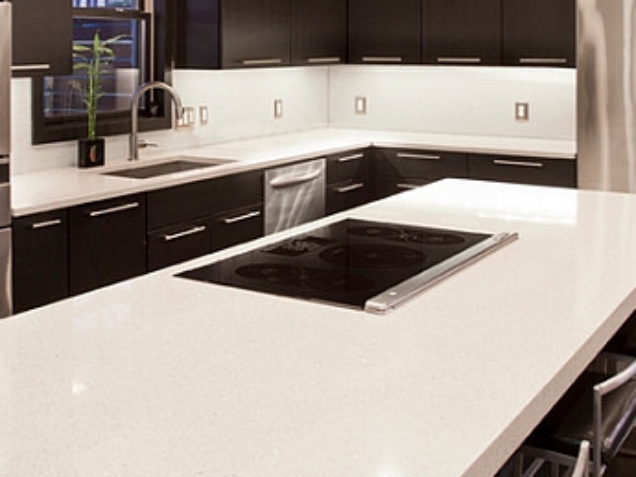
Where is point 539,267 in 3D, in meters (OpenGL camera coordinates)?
(0.54, -0.07, -2.54)

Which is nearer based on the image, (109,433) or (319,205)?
(109,433)

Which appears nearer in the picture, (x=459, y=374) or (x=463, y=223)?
(x=459, y=374)

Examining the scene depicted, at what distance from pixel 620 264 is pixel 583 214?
0.73 metres

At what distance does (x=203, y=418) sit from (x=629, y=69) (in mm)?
3972

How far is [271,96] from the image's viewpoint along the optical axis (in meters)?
5.97

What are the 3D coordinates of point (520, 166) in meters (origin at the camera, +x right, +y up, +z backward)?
(1.07, 0.39, -5.40)

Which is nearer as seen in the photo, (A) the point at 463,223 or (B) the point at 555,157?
(A) the point at 463,223

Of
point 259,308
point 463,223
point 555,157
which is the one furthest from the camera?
point 555,157

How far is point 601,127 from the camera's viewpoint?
504 centimetres

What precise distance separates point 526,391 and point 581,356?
0.95ft

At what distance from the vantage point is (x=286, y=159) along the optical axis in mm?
4988

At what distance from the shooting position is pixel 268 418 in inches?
59.5

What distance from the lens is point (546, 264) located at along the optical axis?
101 inches

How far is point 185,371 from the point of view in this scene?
172 centimetres

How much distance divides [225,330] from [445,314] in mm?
459

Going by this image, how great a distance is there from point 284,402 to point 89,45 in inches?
134

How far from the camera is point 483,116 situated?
6157 mm

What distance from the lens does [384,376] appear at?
1.70 metres

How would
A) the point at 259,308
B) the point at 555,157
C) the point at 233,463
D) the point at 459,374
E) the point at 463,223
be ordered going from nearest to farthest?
1. the point at 233,463
2. the point at 459,374
3. the point at 259,308
4. the point at 463,223
5. the point at 555,157

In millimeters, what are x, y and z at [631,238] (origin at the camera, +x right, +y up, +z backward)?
(878, 6, -2899)

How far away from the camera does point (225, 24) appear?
195 inches

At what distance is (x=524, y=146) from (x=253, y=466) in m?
4.58
